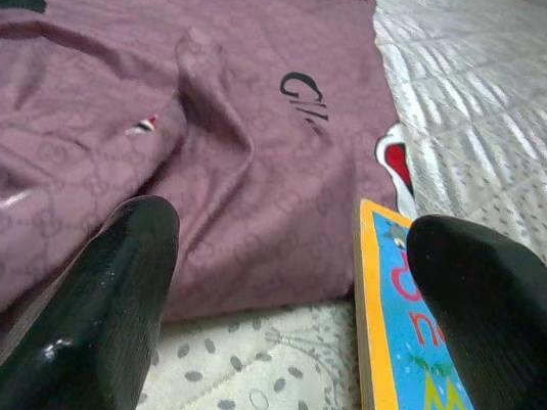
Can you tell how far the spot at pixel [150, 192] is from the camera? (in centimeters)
approx. 19.2 centimeters
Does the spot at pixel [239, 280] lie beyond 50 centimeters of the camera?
no
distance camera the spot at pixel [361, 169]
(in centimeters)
approx. 32.7 centimeters
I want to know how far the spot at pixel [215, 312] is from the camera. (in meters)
approx. 0.211 meters
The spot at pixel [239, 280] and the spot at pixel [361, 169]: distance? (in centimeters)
approx. 16.3 centimeters
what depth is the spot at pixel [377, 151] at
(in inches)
approx. 13.8 inches
